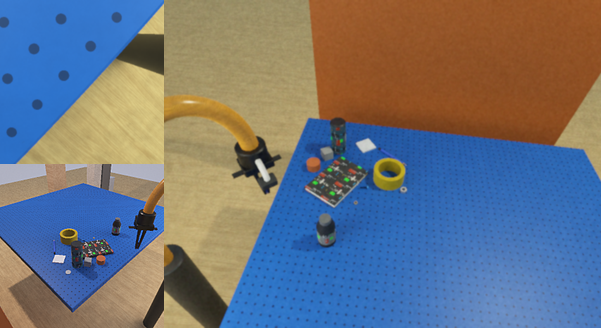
Distance between pixel <36, 65> and pixel <109, 126> please
Use mm. Tell me briefly.
Answer:
Roughly 881 mm in a straight line.
Which is farther out, pixel <36, 65> or pixel <155, 122>? Tell me briefly.
Answer:
Pixel <155, 122>.
Pixel <162, 115> — depth? Use mm. Tell me briefly.
Answer:
Somewhere near 1046 mm.
